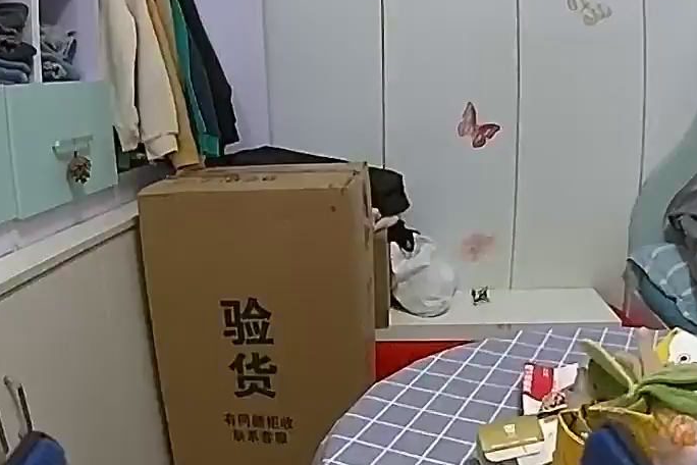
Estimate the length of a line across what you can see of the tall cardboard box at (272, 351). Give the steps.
Actual size ≈ 46.6 cm
Opposite edges: (157, 358), (373, 345)
Apparent size = sqrt((373 - 157)^2 + (358 - 345)^2) = 216 px
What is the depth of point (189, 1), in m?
1.570
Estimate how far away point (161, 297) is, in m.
1.280
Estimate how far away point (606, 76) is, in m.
1.672
